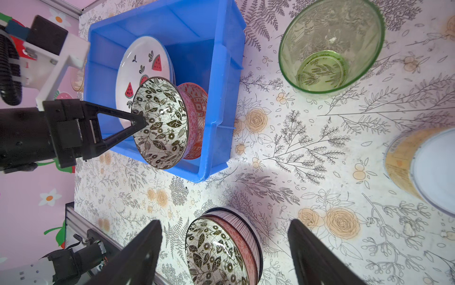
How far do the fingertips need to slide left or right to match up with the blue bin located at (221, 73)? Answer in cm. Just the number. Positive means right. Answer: -0.1
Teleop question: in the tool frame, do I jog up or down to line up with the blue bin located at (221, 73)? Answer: up
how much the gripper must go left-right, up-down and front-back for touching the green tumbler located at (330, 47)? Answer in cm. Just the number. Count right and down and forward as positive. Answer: (14.8, -9.4, 18.7)
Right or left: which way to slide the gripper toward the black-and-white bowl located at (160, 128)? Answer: left
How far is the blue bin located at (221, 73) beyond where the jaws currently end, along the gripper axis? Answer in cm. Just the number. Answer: 14.6
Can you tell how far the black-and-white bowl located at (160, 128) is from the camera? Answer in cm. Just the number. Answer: 26.9
